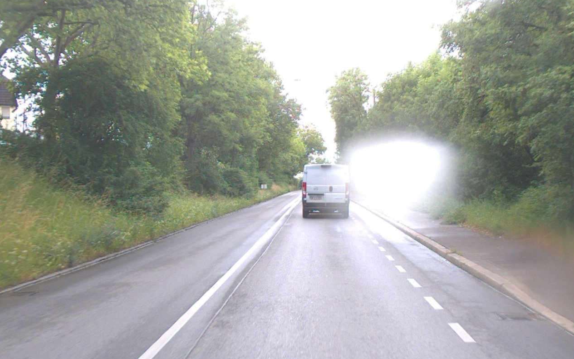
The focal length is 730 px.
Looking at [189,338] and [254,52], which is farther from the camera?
[254,52]

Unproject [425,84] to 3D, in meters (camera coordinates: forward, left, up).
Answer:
(38.07, -7.27, 4.75)

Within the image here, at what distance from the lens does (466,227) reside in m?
22.1

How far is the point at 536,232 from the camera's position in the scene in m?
16.3

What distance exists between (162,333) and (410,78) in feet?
116

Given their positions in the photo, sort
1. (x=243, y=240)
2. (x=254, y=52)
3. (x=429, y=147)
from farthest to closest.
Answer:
(x=254, y=52), (x=429, y=147), (x=243, y=240)

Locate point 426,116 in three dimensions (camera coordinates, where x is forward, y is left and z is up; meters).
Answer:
(36.58, -7.03, 3.05)

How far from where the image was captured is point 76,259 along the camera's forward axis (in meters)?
14.9

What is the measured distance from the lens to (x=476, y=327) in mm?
8077

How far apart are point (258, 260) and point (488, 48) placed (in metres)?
7.56

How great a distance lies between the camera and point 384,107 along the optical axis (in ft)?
149

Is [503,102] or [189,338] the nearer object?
[189,338]

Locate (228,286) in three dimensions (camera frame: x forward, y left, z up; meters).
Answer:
(11.34, 0.89, -1.56)

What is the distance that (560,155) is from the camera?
14.9 metres

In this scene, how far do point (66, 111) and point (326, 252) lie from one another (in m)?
12.4

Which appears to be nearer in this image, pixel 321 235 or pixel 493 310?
pixel 493 310

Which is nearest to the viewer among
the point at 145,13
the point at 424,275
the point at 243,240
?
the point at 424,275

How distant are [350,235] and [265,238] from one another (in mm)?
2695

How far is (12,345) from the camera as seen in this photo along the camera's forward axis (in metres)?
7.67

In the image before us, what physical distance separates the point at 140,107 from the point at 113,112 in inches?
52.5

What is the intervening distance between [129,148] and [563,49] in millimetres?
15303

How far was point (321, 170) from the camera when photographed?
30567 mm

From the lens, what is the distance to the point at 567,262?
13.0 metres
